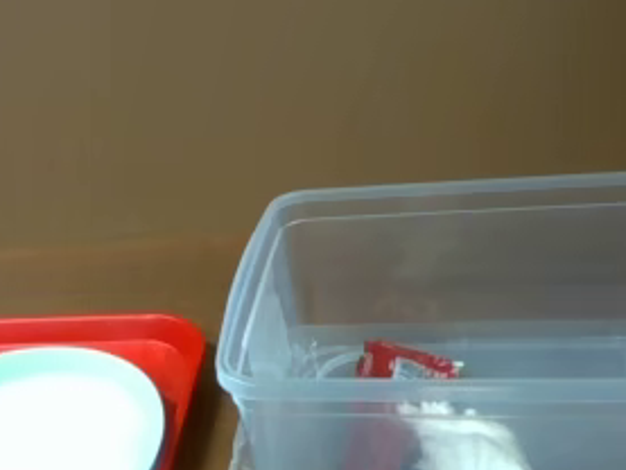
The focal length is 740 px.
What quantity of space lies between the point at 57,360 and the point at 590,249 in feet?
1.028

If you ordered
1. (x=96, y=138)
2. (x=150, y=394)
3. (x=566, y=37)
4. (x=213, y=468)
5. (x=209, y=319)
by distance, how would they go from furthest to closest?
(x=96, y=138)
(x=566, y=37)
(x=209, y=319)
(x=150, y=394)
(x=213, y=468)

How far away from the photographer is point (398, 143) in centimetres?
59.3

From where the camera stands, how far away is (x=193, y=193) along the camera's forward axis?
0.618 meters

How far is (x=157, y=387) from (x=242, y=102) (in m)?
0.264

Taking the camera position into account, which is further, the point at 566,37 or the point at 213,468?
the point at 566,37

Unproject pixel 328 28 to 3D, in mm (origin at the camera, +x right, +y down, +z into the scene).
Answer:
(10, -155, 557)

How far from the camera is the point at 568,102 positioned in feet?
1.884

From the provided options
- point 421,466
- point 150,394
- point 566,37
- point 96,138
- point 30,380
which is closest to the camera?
point 421,466

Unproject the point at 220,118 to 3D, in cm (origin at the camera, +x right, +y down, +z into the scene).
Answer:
(-7.6, -9.3, 58.9)

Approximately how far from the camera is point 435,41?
0.559 meters

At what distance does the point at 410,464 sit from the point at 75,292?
0.357 metres

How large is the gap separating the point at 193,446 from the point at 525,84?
36.7 centimetres

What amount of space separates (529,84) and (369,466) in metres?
0.382

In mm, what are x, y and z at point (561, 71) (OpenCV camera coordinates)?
(183, -121, 565)

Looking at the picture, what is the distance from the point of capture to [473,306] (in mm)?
431

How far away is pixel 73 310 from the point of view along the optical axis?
1.732ft

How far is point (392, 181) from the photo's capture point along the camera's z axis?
0.606 metres

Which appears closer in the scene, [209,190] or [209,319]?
[209,319]

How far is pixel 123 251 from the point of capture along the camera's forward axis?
2.011 ft

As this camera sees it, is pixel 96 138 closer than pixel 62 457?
No

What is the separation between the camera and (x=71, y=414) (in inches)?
15.72

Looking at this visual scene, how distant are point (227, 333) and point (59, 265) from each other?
1.170 ft
